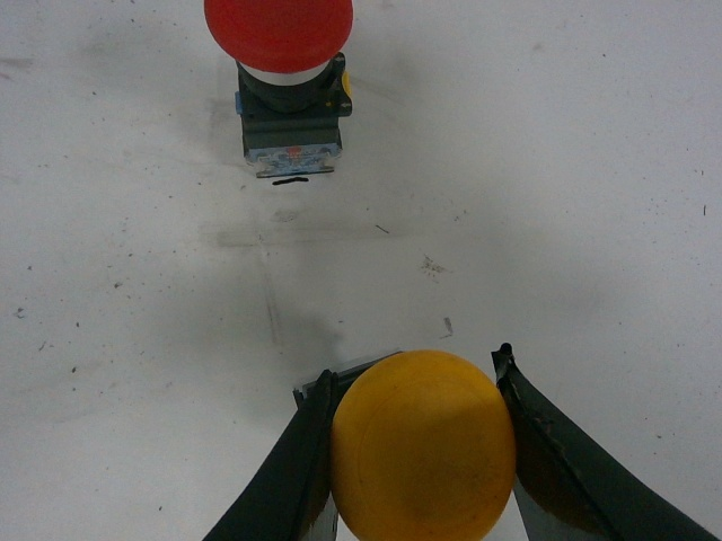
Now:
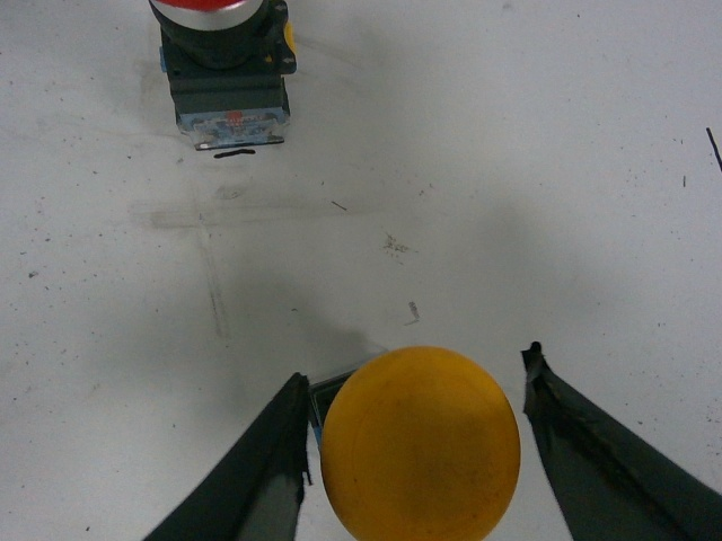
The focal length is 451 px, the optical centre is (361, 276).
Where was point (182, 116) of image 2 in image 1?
[250, 151]
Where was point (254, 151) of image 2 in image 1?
[307, 179]
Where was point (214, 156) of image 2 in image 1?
[273, 183]
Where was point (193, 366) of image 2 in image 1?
[252, 369]
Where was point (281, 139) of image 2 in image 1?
[331, 168]
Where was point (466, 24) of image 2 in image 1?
[499, 64]
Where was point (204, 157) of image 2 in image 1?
[264, 184]
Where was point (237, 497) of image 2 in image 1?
on the gripper
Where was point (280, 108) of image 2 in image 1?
[334, 144]
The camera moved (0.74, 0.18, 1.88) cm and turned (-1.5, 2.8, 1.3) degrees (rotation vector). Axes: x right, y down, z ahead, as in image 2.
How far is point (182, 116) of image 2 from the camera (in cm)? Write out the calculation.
In image 1: (250, 151)
Lens distortion: small
Corrected for the turn = (250, 151) rotated by (1.5, -2.8, -1.3) degrees = (222, 139)
Parallax in x = 222 − 182 = 40 px
Pixels from centre = 222 − 361 = -139 px
Depth = (focal length × move right − pixels from centre × move ahead) / parallax = (451 × 0.74 − (-139) × 1.88) / 40 = (333.74 − (-261.32)) / 40 = 595.06 / 40 = 14.9 cm
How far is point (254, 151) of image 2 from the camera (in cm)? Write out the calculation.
In image 1: (307, 179)
Lens distortion: small
Corrected for the turn = (307, 179) rotated by (1.5, -2.8, -1.3) degrees = (282, 167)
Parallax in x = 282 − 254 = 28 px
Pixels from centre = 282 − 361 = -79 px
Depth = (focal length × move right − pixels from centre × move ahead) / parallax = (451 × 0.74 − (-79) × 1.88) / 28 = (333.74 − (-148.52)) / 28 = 482.26 / 28 = 17.2 cm
